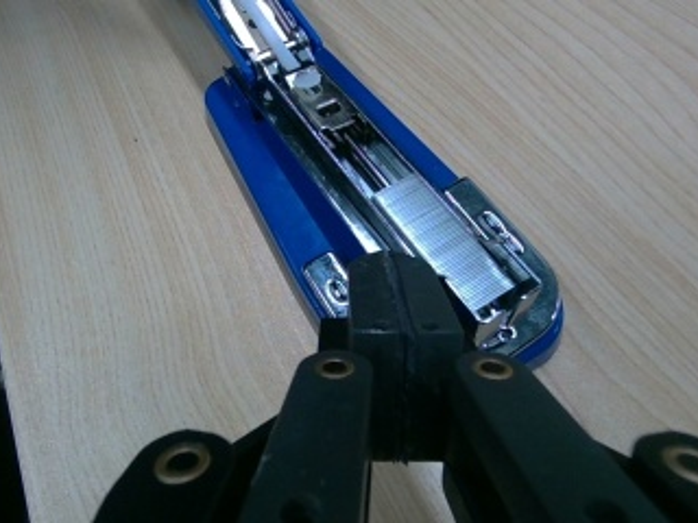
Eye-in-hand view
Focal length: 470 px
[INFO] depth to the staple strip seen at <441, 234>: 0.105 meters
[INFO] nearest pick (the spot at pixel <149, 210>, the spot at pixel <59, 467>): the spot at pixel <59, 467>
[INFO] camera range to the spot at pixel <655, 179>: 0.147 meters
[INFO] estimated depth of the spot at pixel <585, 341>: 0.124 meters
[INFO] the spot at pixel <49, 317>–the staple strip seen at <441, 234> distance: 0.114 meters
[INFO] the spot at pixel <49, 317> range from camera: 0.136 meters
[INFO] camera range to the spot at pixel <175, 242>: 0.145 meters
